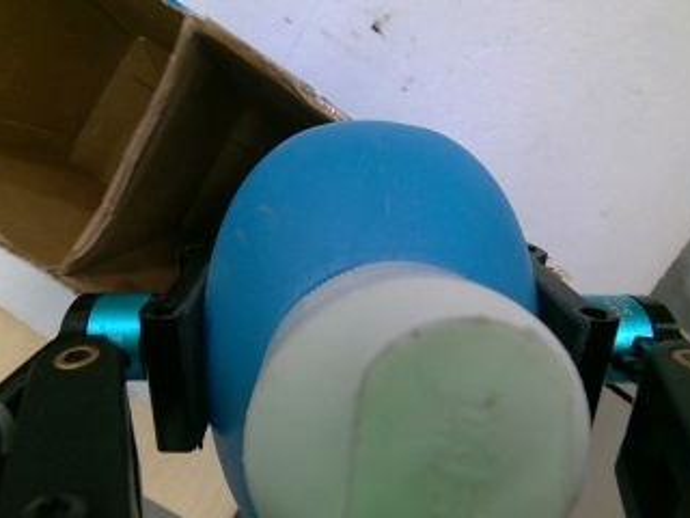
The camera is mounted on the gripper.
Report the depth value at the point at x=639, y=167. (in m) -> 0.325 metres
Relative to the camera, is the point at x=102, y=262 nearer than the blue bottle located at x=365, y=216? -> No
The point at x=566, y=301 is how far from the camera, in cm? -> 9.1 centimetres
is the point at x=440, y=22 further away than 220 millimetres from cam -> Yes
